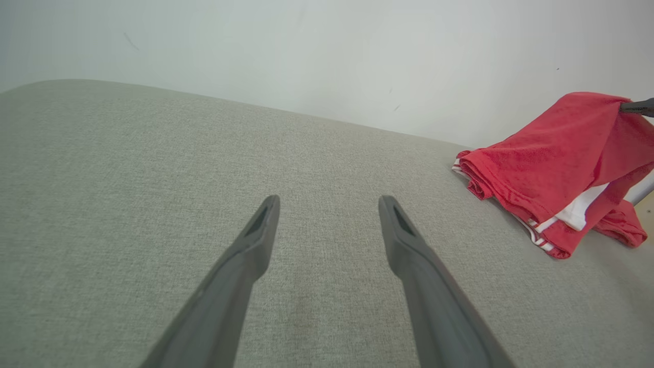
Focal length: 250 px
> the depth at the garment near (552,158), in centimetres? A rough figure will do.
29 cm
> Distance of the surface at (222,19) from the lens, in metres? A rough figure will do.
0.45 m
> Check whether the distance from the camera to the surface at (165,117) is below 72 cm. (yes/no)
Yes
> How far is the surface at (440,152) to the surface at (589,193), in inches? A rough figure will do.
8 in
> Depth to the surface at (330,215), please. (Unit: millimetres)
223 mm
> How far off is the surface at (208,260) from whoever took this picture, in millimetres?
167 mm
